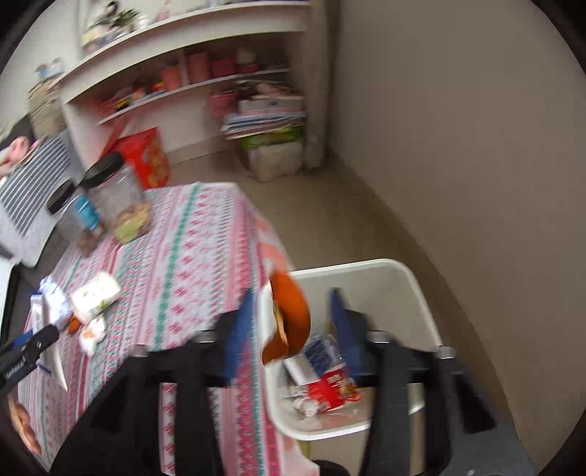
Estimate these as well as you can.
- I'm wondering how far the orange peel at (289, 315) is from the bin at (410, 278). No need to be exact.
- 254 mm
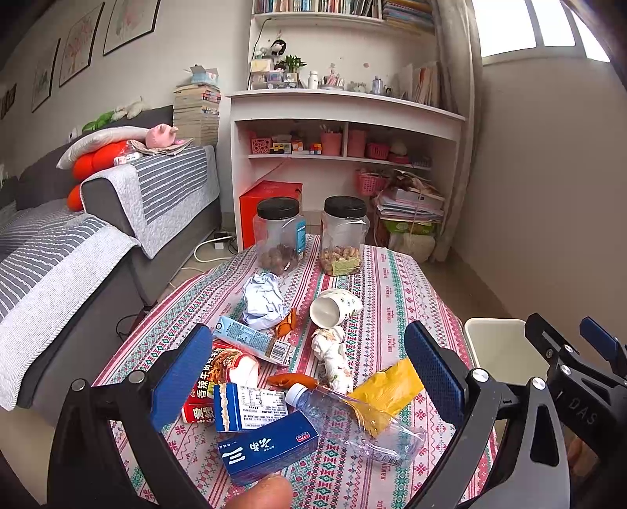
- I'm wondering how far the twisted tissue at (333, 356) is from the yellow wrapper at (388, 386). No need to be exact.
- 92 mm
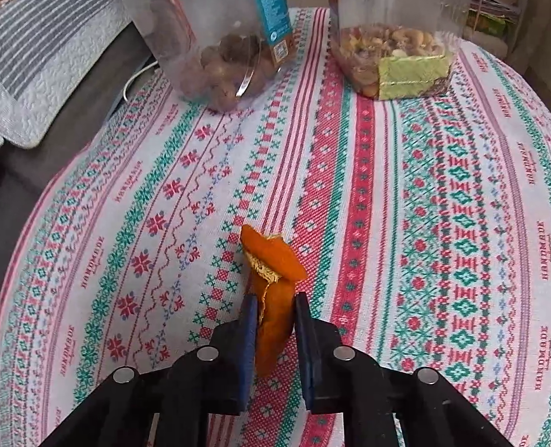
- I'm wondering how far the orange peel at (273, 283) is from the point at (423, 23). No need to be exact.
- 195 mm
